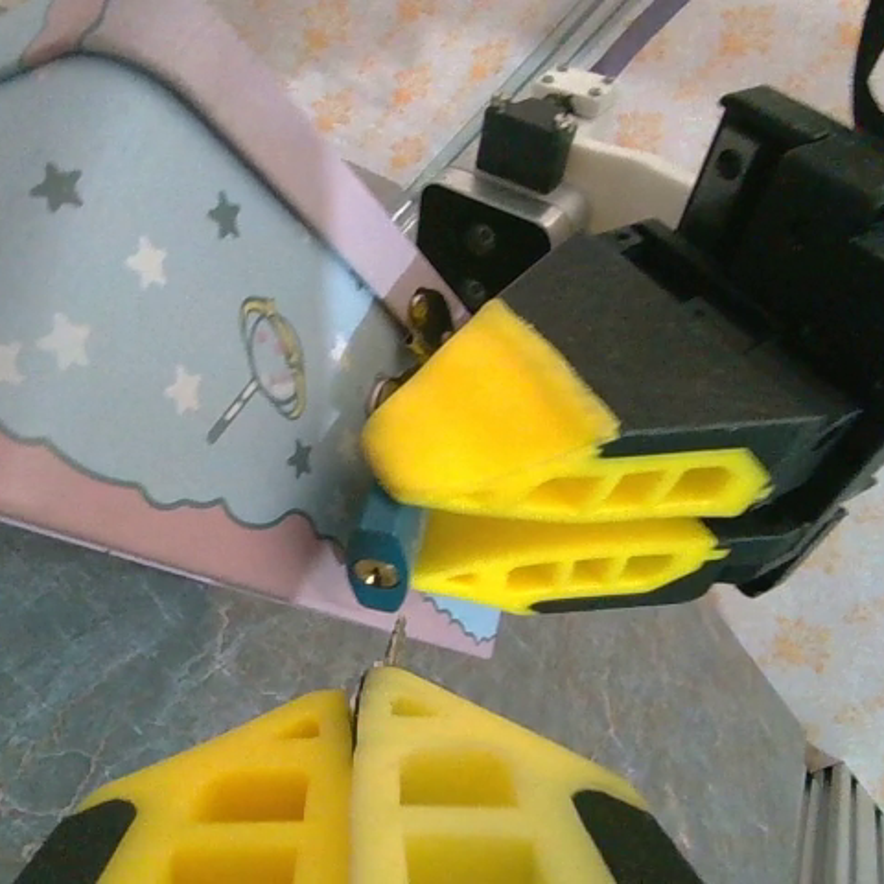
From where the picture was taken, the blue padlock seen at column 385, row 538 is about 11.5 cm away.
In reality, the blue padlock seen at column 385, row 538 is 1.1 cm wide.
